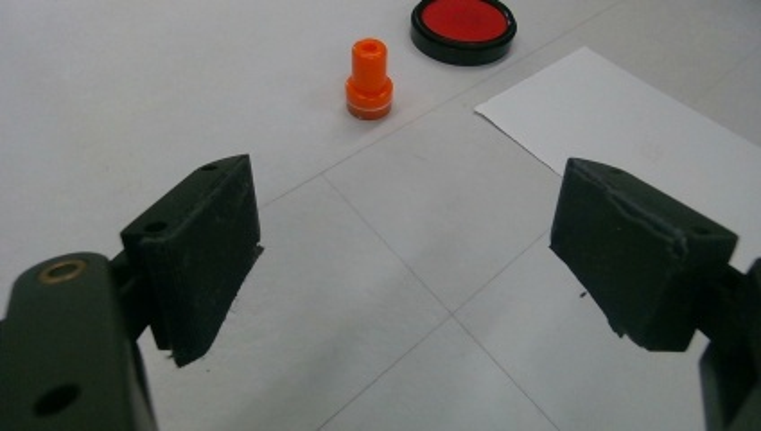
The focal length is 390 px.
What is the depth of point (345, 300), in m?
0.156
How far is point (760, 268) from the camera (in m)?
0.065
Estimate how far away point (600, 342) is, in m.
0.151
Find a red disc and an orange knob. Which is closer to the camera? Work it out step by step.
Red disc: pixel (463, 20), depth ≈ 25.2 cm
Orange knob: pixel (368, 83), depth ≈ 20.1 cm
Compare the depths: 20.1 < 25.2
Closer: orange knob
